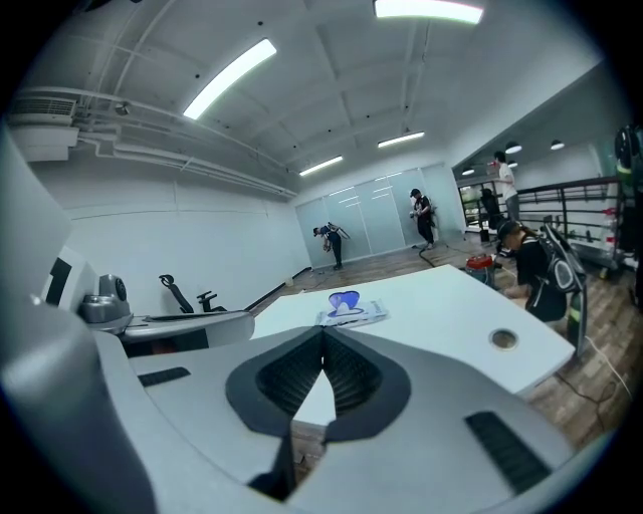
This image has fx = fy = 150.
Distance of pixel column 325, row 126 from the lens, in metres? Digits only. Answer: 3.16
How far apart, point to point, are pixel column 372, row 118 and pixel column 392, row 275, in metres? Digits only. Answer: 3.85
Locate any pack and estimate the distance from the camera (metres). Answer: column 350, row 309, 0.44 m
